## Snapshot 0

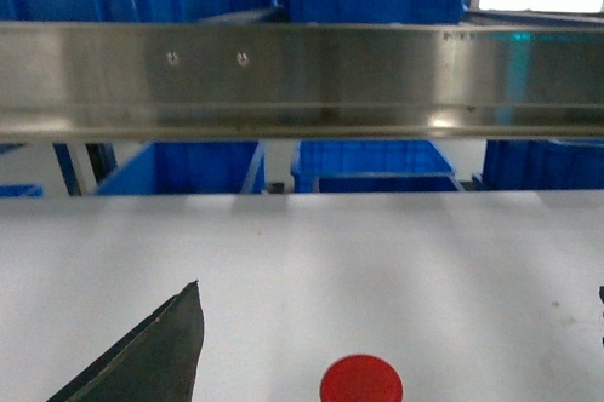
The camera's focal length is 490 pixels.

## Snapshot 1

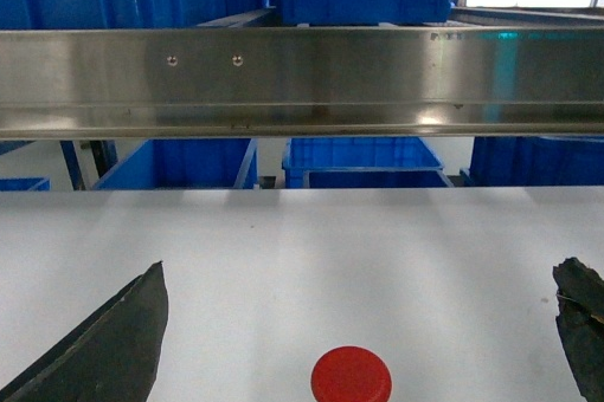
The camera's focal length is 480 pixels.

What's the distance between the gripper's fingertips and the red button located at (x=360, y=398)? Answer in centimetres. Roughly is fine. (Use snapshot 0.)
14cm

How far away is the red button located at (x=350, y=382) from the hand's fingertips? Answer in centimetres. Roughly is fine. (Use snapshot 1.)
15cm

